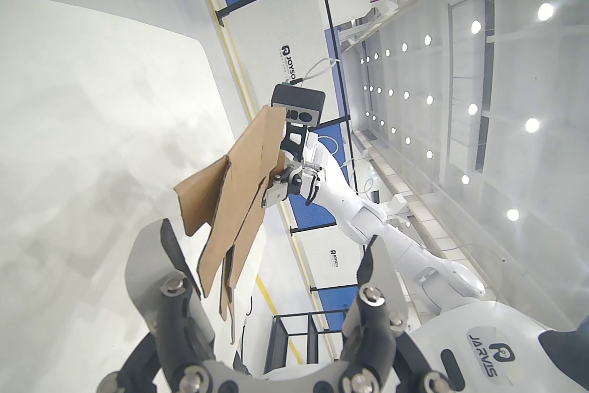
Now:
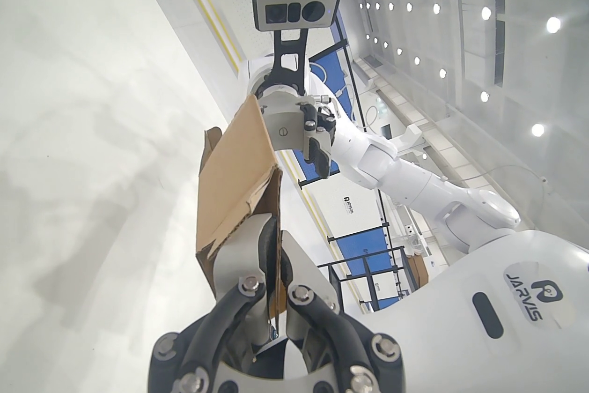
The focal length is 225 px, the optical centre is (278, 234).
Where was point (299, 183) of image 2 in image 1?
[291, 230]
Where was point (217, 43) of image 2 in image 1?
[239, 97]
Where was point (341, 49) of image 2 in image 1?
[343, 122]
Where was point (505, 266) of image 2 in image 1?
[469, 328]
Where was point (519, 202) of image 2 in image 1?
[493, 278]
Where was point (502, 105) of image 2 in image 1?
[481, 189]
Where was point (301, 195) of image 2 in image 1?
[290, 241]
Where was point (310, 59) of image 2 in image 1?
[316, 125]
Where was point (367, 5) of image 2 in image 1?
[370, 88]
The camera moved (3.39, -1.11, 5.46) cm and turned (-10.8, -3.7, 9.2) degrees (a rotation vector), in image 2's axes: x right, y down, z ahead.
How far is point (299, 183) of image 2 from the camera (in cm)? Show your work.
In image 1: (291, 230)
Lens distortion: small
With the camera's turn undone = (291, 230) rotated by (10.8, 3.7, -9.2) degrees = (302, 184)
Disparity in x = 302 − 299 = 3 px, too small to triangulate
Depth ≈ 349.4 cm
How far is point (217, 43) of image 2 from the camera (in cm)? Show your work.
In image 1: (239, 97)
Lens distortion: too large to triangulate
Depth ≈ 219.4 cm
